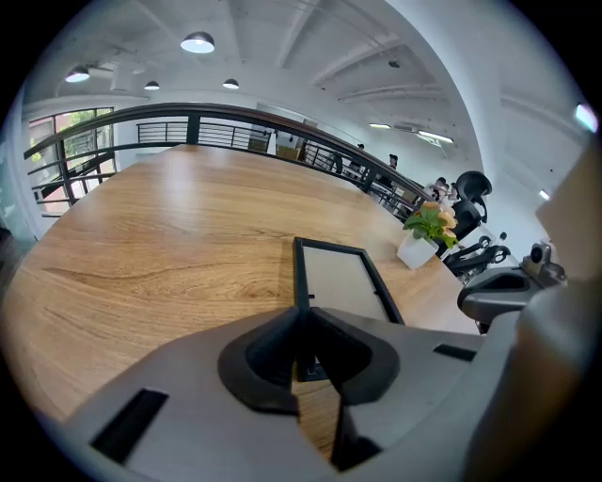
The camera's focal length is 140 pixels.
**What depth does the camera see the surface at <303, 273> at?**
Somewhere near 141 mm.

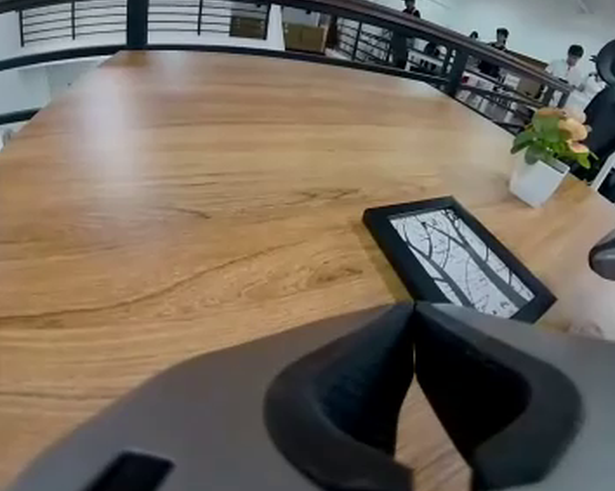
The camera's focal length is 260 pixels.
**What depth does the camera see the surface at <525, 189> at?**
Somewhere near 268 mm.

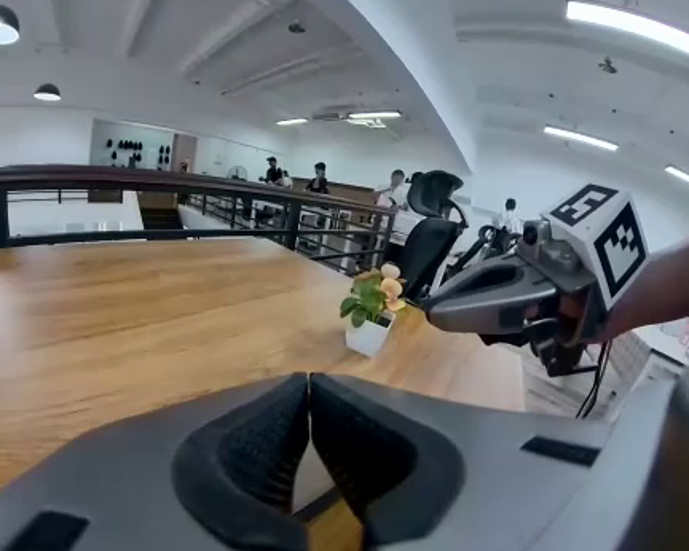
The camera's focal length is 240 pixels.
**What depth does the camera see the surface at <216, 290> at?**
Somewhere near 470 mm.

